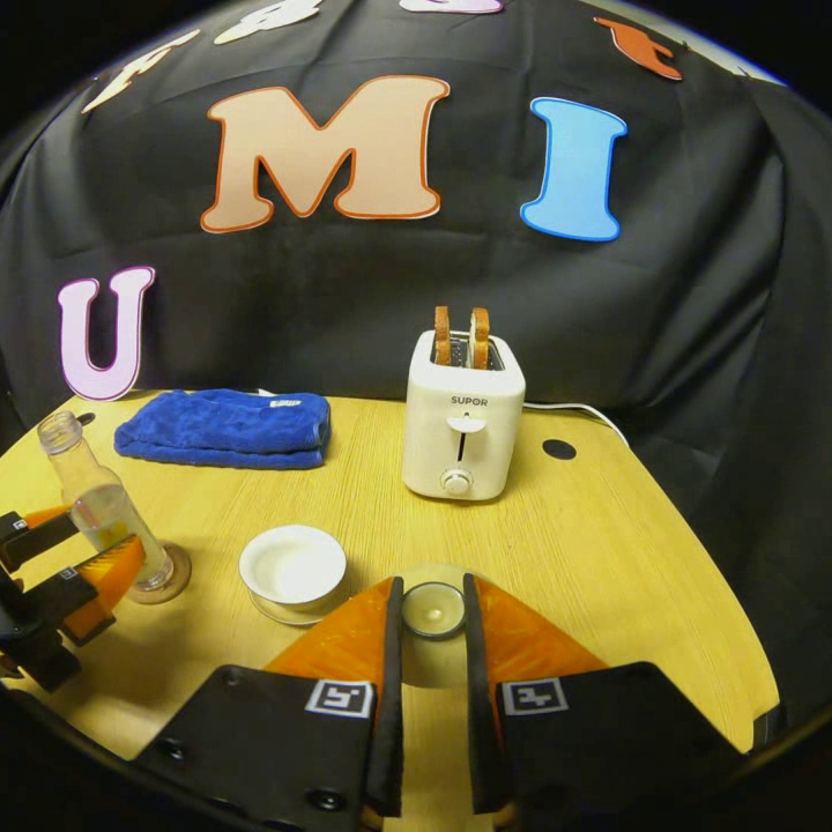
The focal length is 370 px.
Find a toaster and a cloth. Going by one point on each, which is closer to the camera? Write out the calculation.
Toaster: pixel (466, 400), depth ≈ 36.1 cm
Cloth: pixel (225, 429), depth ≈ 47.4 cm
Compare the depths: 36.1 < 47.4
Answer: toaster
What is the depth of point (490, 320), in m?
0.574
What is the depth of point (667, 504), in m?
0.438
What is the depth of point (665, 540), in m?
0.374
